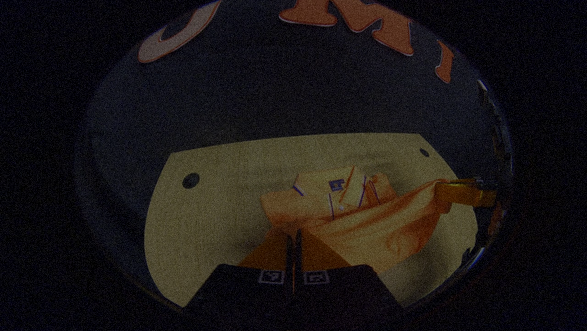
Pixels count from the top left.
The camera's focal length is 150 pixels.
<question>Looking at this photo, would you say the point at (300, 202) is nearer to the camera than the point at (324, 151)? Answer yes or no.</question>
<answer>Yes</answer>
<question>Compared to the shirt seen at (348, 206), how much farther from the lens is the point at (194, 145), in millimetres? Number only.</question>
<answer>113</answer>
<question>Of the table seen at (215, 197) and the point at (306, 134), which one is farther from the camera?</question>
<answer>point at (306, 134)</answer>
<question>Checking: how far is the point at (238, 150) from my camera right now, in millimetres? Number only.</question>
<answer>437</answer>
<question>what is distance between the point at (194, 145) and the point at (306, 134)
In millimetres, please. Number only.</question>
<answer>389</answer>
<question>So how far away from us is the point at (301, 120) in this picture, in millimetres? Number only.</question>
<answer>412</answer>
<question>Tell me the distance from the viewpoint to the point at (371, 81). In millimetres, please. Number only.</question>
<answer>304</answer>
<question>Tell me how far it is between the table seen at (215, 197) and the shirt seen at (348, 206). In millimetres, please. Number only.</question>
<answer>310</answer>
